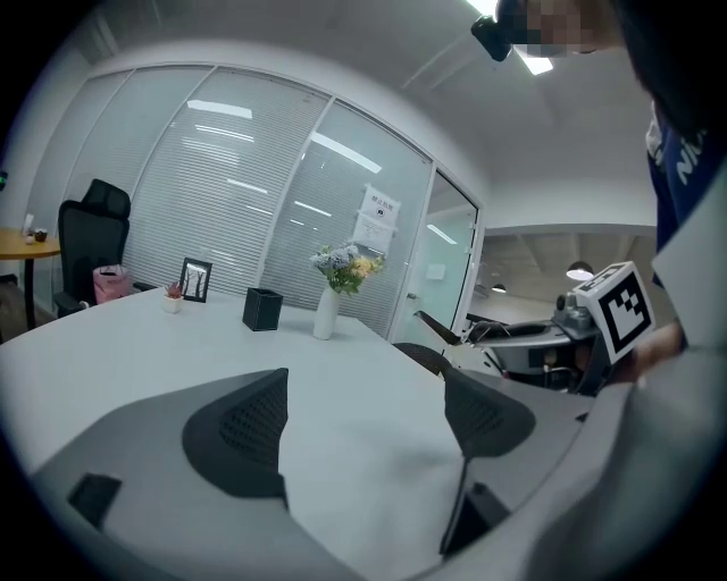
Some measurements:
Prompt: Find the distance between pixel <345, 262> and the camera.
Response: Estimated at 516 millimeters.

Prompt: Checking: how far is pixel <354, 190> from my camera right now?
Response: I'd estimate 1145 millimeters.

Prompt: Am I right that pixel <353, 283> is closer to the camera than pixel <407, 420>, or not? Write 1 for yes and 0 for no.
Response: 0

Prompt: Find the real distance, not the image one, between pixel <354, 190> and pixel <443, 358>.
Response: Looks like 1304 millimeters.

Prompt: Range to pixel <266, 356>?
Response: Roughly 352 millimeters from the viewpoint.

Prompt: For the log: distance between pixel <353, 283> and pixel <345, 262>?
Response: Roughly 79 millimeters in a straight line.

